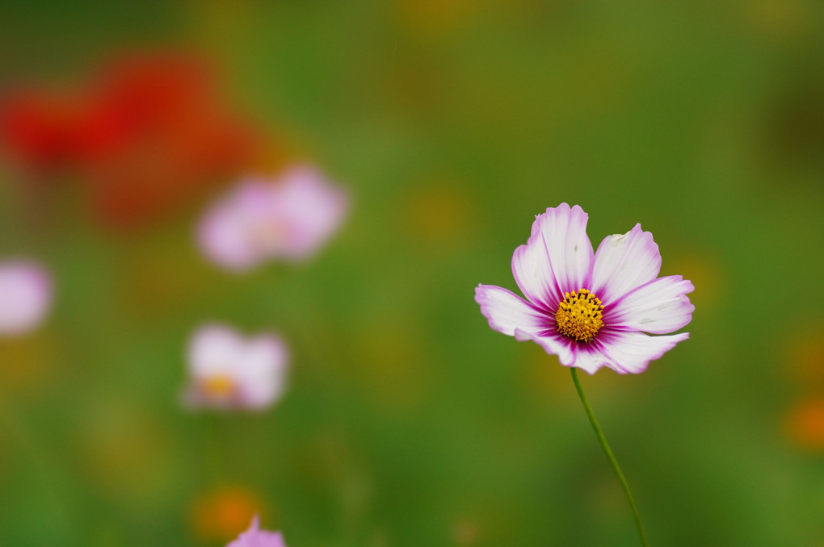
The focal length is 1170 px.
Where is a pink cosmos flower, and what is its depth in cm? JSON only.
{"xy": [590, 295], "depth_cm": 33.0}
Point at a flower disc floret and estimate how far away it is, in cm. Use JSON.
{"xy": [579, 316], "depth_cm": 32.5}
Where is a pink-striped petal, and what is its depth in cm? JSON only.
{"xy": [554, 256], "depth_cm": 32.6}
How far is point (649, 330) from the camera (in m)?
0.320
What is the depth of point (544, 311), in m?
0.332
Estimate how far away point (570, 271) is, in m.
0.330
